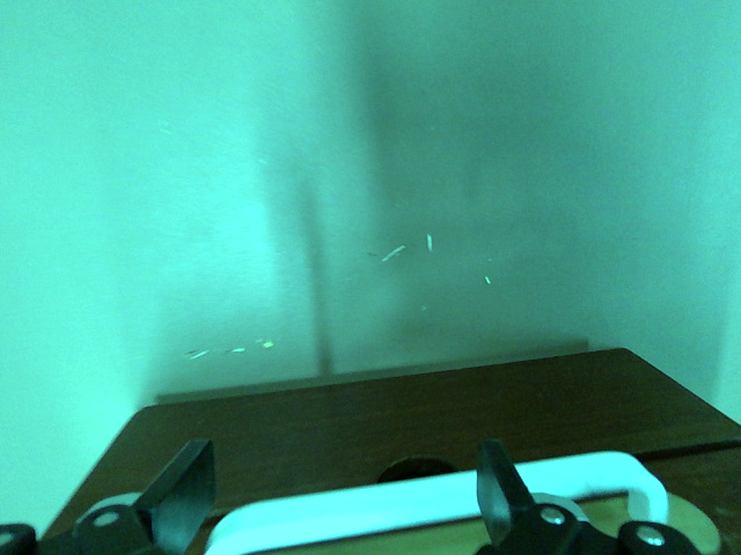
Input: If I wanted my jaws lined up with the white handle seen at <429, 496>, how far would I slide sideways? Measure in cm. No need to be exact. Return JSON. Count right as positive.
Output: {"right_cm": 3}
